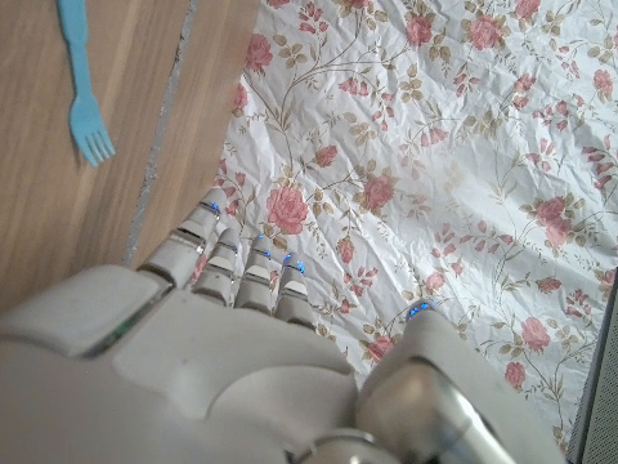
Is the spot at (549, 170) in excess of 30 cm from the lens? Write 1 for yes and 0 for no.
1
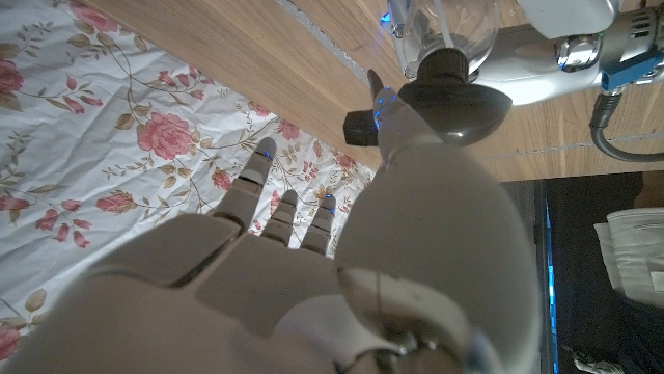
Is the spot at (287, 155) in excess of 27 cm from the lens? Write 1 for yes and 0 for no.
1
